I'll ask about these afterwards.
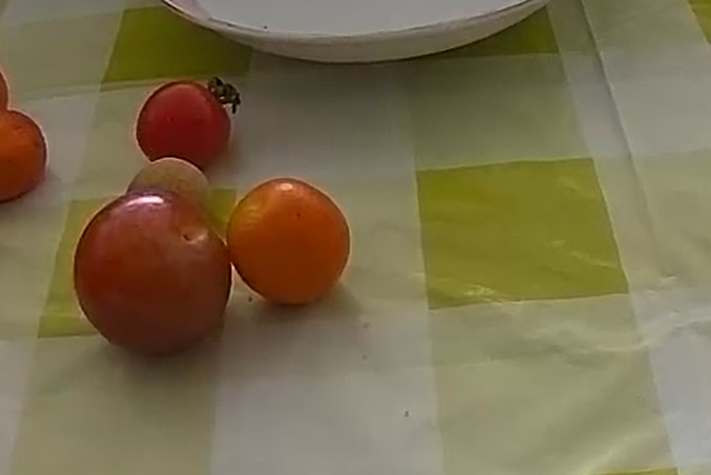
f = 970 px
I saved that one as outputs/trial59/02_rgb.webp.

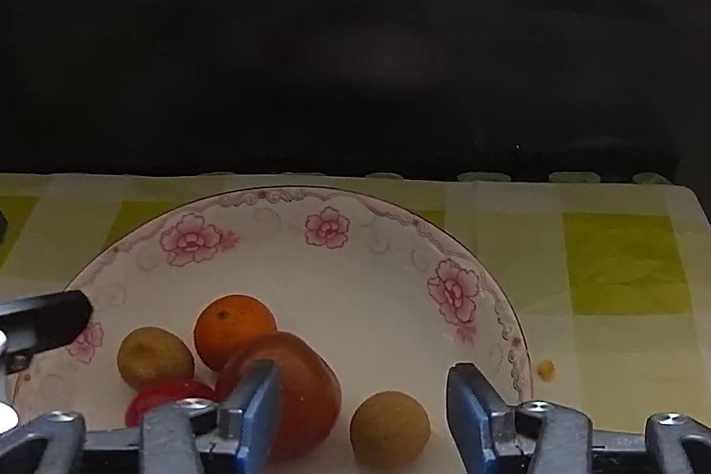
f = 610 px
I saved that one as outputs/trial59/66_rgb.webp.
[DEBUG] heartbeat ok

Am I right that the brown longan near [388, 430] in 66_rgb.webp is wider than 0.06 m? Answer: No
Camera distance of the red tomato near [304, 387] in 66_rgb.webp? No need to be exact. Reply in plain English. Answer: Measured from the camera, the red tomato near [304, 387] in 66_rgb.webp is 0.18 m away.
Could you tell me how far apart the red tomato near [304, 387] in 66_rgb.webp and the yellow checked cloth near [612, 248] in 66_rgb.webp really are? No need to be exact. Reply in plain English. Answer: The Euclidean distance from the red tomato near [304, 387] in 66_rgb.webp to the yellow checked cloth near [612, 248] in 66_rgb.webp measures 0.16 m.
